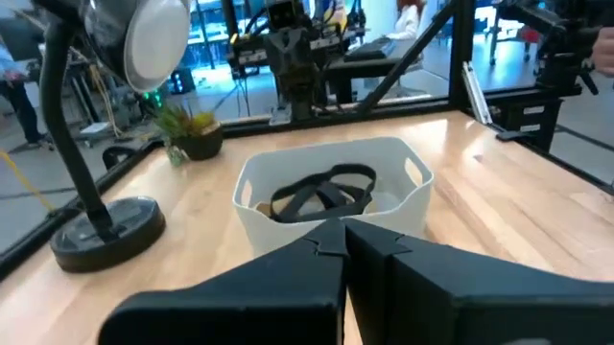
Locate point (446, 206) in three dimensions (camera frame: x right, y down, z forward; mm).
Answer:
(171, 38, 385)

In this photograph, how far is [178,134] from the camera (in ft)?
1.956

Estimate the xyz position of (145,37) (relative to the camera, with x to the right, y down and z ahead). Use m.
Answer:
(-0.172, -0.144, 0.322)

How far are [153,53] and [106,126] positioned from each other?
427.8 centimetres

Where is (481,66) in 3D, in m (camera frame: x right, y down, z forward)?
(2.068, -1.315, 3.710)

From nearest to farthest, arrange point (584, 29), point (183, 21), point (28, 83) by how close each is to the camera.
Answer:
1. point (183, 21)
2. point (584, 29)
3. point (28, 83)

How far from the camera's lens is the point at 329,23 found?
51.9 cm

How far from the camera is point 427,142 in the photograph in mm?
576

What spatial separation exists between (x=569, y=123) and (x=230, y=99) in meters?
3.384

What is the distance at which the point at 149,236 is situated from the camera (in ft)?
1.275

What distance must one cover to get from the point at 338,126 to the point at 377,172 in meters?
0.326

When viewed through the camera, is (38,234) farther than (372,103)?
No

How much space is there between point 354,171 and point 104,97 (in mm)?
4543

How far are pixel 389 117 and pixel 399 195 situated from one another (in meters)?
0.367

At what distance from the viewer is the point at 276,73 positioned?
1.702 ft

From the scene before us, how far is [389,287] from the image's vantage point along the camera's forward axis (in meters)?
0.062

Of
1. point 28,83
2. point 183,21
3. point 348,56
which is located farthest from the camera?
point 28,83

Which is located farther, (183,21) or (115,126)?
(115,126)

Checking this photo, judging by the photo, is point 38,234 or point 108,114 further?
point 108,114

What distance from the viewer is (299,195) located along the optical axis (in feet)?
1.233

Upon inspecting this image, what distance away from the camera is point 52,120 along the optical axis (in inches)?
14.39

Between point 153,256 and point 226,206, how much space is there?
0.120 meters

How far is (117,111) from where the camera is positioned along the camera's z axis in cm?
417.8
